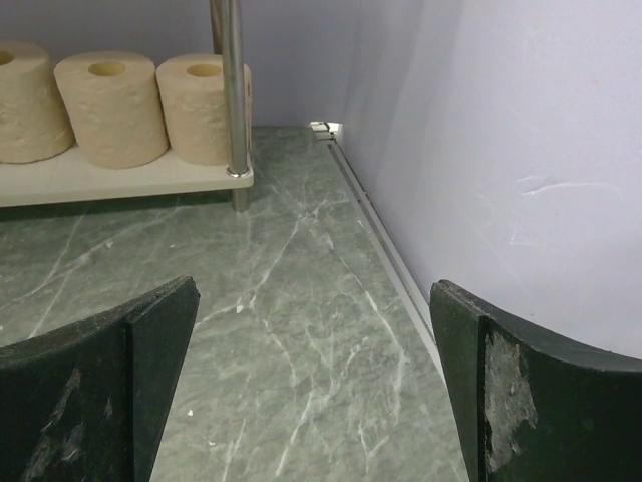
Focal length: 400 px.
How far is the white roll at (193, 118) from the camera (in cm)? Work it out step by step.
True size ≈ 13.7 cm
Opposite edges: (188, 55), (198, 162)
Size in the image = √((198 − 188)² + (162 − 55)²) = 107 px
Depth = focal length × true size / size in the image = 400 × 13.7 / 107 = 51.2 cm
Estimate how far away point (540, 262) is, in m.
0.355
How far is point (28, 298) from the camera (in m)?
0.431
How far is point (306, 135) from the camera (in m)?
0.742
